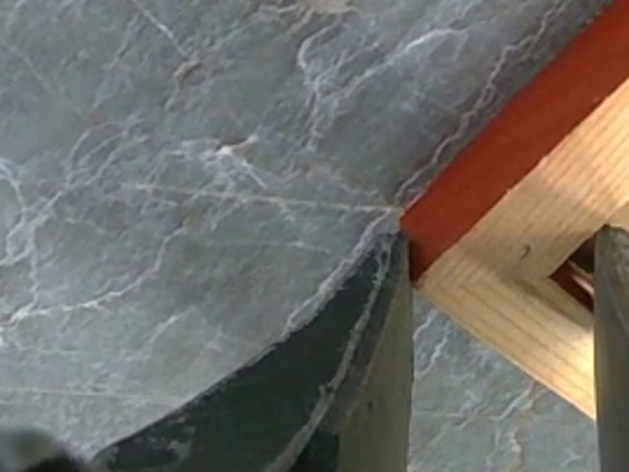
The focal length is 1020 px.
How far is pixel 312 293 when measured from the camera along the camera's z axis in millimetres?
163

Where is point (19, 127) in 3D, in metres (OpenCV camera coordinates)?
(-0.039, -0.015, 0.146)

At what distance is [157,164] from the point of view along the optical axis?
5.90 inches

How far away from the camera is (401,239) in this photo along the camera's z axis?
0.14m

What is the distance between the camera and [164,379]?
17.0cm

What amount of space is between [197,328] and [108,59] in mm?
46

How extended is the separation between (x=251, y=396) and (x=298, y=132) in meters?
0.07

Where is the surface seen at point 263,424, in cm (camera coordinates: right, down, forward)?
(-0.4, 1.5, 8.4)

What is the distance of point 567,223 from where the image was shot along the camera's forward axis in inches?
5.35

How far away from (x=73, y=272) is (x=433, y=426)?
6.5cm

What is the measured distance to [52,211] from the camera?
0.502 ft

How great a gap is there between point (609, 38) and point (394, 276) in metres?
0.05

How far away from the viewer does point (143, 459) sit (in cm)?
7.6

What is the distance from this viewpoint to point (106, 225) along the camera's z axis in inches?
6.09

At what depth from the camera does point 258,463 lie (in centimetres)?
7.3

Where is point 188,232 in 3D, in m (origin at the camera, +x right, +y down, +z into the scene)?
(-0.018, -0.001, 0.156)

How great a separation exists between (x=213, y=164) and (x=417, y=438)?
6.3 centimetres

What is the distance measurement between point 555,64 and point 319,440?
0.269 ft
